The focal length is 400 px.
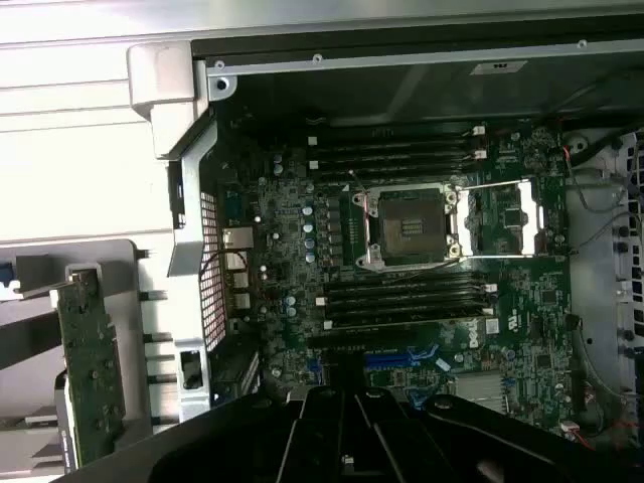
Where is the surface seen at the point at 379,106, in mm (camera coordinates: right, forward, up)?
(46, 307, 109)

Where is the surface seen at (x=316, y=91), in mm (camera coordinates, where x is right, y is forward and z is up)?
(-3, 248, 98)

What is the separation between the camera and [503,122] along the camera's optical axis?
34.7cm

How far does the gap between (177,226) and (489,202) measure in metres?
0.269

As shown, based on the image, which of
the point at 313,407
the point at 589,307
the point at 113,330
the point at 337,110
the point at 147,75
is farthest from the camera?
the point at 589,307

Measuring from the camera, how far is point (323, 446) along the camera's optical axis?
80 mm

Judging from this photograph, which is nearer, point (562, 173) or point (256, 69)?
point (256, 69)

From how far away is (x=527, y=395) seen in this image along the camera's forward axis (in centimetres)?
35.8

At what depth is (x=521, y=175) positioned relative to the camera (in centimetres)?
35.2

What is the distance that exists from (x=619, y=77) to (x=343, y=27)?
223 mm

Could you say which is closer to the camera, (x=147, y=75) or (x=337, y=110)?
(x=147, y=75)

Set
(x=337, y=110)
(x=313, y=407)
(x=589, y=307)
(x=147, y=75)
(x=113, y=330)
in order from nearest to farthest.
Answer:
(x=313, y=407)
(x=147, y=75)
(x=337, y=110)
(x=113, y=330)
(x=589, y=307)

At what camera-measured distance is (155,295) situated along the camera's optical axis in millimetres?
369

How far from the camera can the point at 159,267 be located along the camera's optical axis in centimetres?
36.8

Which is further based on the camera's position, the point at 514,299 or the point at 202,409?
the point at 514,299

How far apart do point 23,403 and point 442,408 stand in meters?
0.416

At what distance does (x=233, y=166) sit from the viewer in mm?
322

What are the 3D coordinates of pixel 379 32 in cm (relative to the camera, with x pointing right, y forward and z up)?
(3.0, 20.1, 10.9)

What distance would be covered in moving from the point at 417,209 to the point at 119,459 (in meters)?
0.309

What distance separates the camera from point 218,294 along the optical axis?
0.304 meters

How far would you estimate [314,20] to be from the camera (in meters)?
0.358

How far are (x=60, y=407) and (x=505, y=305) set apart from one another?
1.217 ft

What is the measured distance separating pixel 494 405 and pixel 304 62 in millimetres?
325
